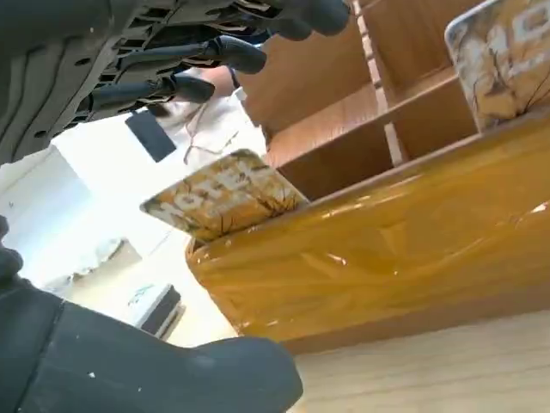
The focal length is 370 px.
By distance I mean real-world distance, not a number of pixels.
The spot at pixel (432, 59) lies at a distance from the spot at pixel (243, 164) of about 16 centimeters.
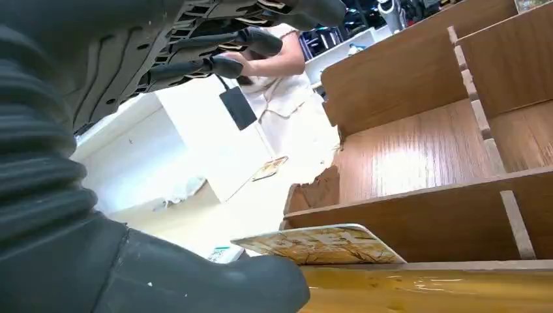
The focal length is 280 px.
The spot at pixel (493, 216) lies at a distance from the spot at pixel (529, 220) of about 1 centimeter.
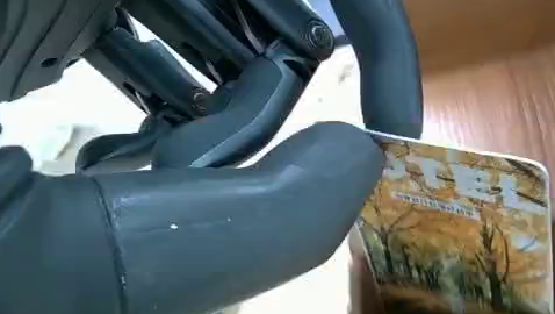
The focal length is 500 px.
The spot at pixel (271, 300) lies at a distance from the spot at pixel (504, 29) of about 19 centimeters.
